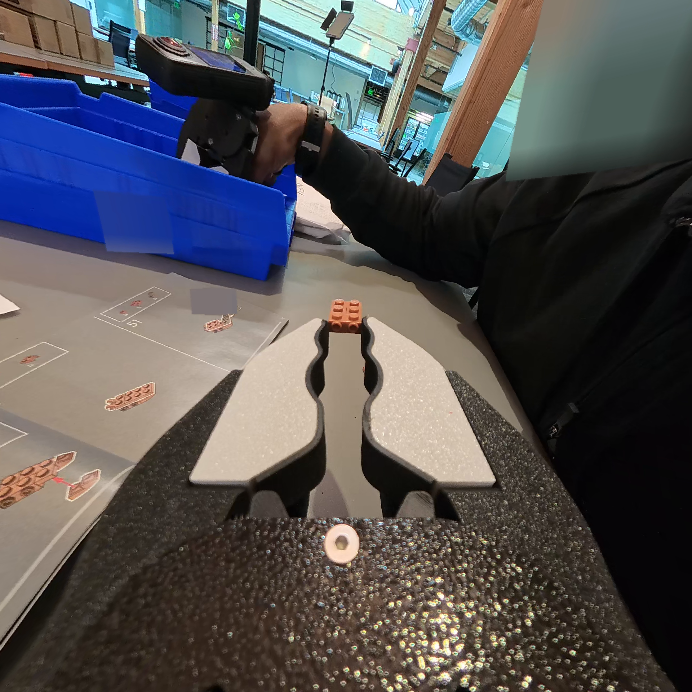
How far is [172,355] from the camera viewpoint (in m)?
0.213

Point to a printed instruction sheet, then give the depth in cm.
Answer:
(112,355), 19.7 cm

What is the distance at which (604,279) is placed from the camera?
9.94 inches

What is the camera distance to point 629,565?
0.187 meters

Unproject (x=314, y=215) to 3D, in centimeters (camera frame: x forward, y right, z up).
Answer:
(48.7, -5.3, 21.8)

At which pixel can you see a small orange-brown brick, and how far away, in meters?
[346,314], 0.144 meters

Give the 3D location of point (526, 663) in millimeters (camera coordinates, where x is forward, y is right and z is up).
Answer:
(38, 23, -41)

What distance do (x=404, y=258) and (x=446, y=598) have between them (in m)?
0.479

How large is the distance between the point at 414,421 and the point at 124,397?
0.605 feet

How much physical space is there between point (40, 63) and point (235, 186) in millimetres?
2143

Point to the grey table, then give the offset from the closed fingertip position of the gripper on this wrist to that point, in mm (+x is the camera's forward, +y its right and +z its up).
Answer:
[393, 299], offset (267, 68, 55)

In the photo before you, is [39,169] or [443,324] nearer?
[39,169]

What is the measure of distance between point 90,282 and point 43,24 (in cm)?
264.7

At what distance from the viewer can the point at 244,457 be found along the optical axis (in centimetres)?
6.7

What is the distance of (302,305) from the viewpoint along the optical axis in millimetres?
325

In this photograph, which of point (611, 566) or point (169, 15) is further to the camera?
point (169, 15)

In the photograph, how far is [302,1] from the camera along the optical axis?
4898 millimetres

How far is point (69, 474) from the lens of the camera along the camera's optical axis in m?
0.115

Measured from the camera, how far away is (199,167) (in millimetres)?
250

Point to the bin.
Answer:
(150, 209)

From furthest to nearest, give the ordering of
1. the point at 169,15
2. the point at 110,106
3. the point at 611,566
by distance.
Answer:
the point at 169,15 > the point at 110,106 > the point at 611,566
